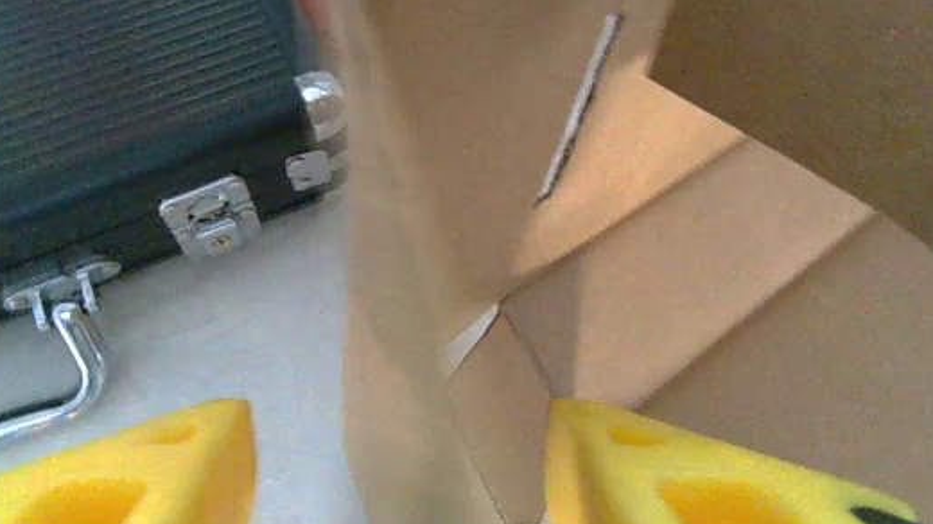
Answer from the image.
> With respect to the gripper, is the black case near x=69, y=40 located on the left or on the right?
Should be left.
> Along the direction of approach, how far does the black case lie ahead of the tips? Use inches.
The black case is 5.9 in ahead.
